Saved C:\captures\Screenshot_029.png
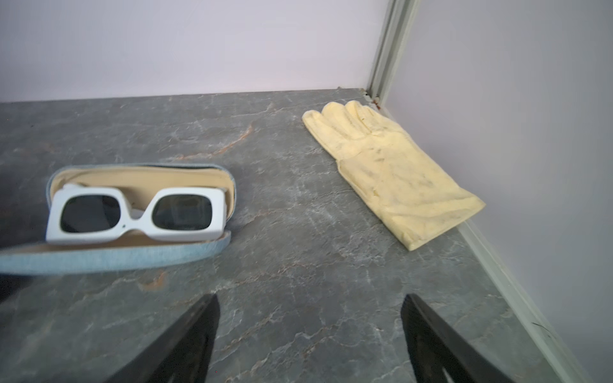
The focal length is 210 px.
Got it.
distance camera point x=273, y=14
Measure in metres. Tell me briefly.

About 0.334 m from the camera.

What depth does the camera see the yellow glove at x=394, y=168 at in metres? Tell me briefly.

0.282 m, roughly.

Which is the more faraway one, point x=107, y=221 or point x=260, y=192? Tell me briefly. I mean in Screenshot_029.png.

Looks like point x=260, y=192.

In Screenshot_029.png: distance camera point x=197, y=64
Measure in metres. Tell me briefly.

0.350 m, roughly.

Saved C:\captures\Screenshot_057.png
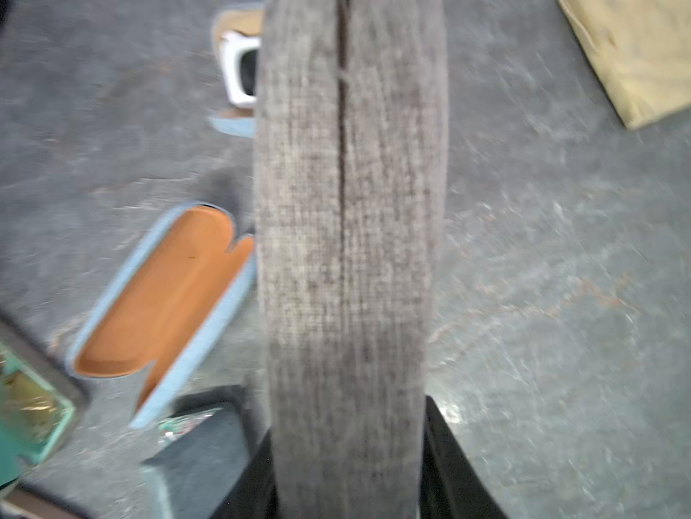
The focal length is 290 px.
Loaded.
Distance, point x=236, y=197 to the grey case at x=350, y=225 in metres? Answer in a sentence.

That's roughly 0.239 m.

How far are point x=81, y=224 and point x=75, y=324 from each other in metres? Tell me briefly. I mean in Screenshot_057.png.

Close to 0.087 m.

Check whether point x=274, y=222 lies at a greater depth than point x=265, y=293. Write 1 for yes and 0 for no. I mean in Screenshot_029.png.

1

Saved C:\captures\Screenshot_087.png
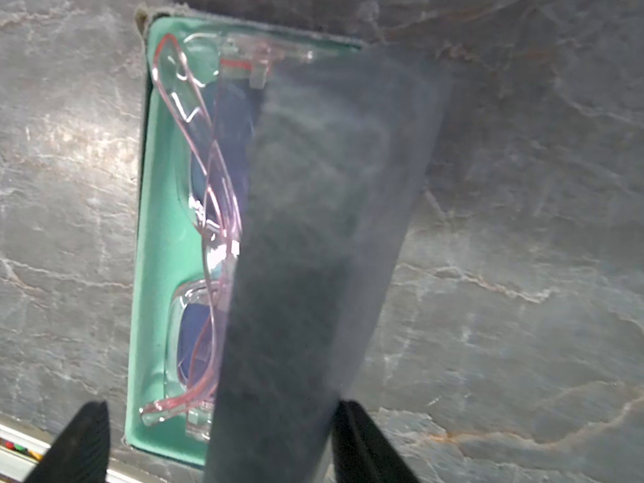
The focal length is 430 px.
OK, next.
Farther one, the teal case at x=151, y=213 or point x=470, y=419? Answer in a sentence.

I'd go with point x=470, y=419.

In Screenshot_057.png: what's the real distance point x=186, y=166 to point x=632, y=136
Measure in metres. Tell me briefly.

About 0.390 m.

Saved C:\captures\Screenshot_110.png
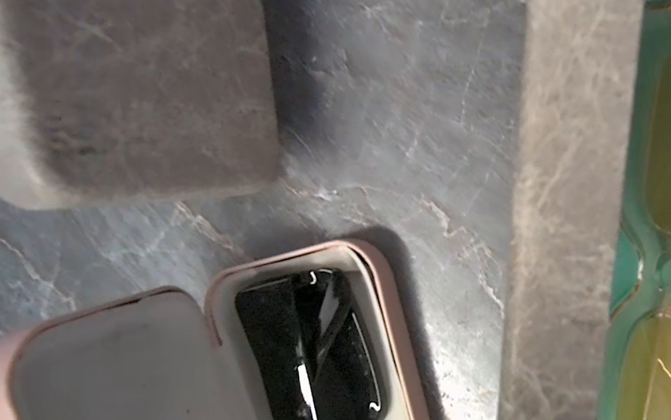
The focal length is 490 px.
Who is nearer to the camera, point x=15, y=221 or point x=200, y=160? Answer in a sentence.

Point x=200, y=160 is nearer.

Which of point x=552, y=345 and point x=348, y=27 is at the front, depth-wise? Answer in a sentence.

Pretty sure it's point x=552, y=345.

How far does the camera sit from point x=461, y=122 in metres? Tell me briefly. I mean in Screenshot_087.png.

Roughly 0.134 m from the viewpoint.

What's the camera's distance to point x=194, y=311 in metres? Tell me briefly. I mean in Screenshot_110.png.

0.183 m.

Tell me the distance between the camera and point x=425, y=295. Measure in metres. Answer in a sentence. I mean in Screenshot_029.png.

Point x=425, y=295 sits about 0.197 m away.

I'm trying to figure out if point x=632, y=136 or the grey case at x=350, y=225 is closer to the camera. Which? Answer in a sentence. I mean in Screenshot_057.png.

The nearer one is the grey case at x=350, y=225.

